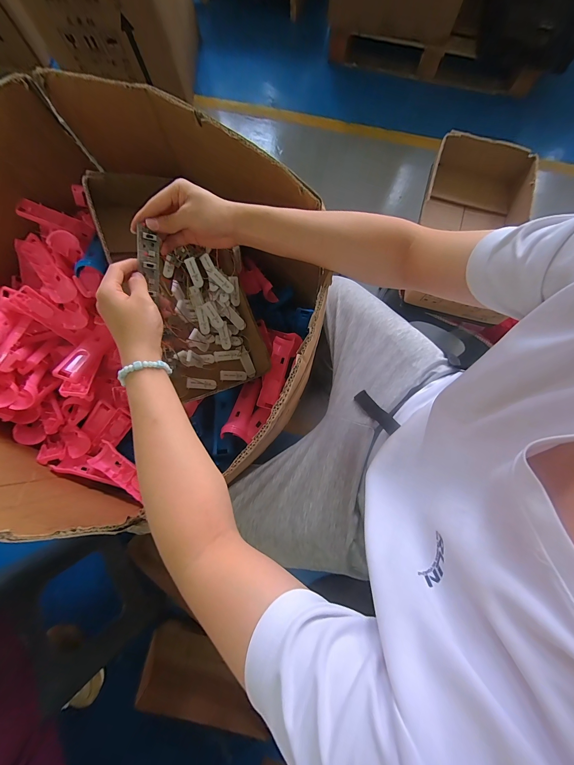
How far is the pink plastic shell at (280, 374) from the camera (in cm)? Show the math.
Edges: (285, 332), (270, 408)
Real size ~ 16.7 cm
Apparent size = sqrt((285 - 270)**2 + (408 - 332)**2) = 77 px
Focal length ~ 290 px
Depth = focal length * real size / apparent size = 290 * 16.7 / 77 = 62.9 cm
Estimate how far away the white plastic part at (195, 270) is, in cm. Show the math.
Edges: (188, 257), (200, 288)
Real size ~ 6.8 cm
Apparent size = sqrt((200 - 188)**2 + (288 - 257)**2) = 33 px
Depth = focal length * real size / apparent size = 290 * 6.8 / 33 = 59.8 cm
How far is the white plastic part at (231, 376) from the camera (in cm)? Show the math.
Edges: (219, 375), (247, 376)
Real size ~ 6.1 cm
Apparent size = sqrt((247 - 219)**2 + (376 - 375)**2) = 28 px
Depth = focal length * real size / apparent size = 290 * 6.1 / 28 = 63.2 cm
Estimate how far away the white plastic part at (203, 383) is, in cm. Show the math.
Edges: (186, 382), (217, 385)
Real size ~ 6.4 cm
Apparent size = sqrt((217 - 186)**2 + (385 - 382)**2) = 31 px
Depth = focal length * real size / apparent size = 290 * 6.4 / 31 = 59.9 cm
